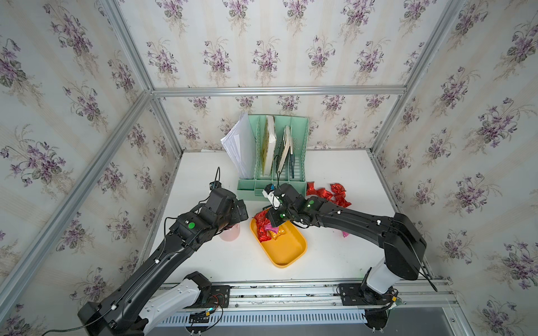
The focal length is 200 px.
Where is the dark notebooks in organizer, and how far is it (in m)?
(285, 149), 0.977 m
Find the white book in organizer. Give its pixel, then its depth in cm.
(270, 137), 91.0 cm
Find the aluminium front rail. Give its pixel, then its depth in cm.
(413, 293), 76.5 cm
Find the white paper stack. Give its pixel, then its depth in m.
(239, 142), 0.920 m
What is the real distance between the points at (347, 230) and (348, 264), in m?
0.388
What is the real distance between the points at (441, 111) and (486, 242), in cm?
49.5
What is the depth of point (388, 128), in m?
1.141
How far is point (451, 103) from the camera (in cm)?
77.2
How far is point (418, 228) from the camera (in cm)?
93.9
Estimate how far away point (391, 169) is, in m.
1.138
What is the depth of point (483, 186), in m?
0.661
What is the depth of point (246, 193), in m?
0.973
